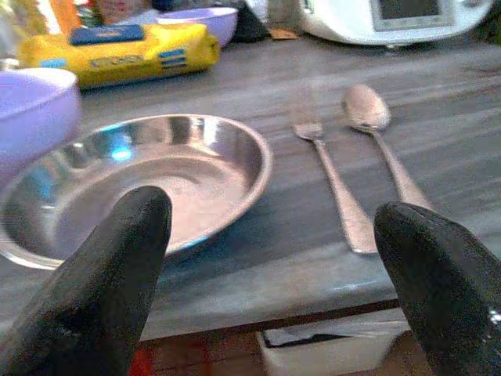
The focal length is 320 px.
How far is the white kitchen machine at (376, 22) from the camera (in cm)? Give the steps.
True span ≈ 28.7 cm
Edge pixels: (300, 22), (479, 22)
Apparent span = 479 − 300 = 179 px
Depth = focal length × true span / apparent span = 320 × 28.7 / 179 = 51.3 cm
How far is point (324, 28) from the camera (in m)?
0.513
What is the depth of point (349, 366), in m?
0.782
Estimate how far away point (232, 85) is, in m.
0.422
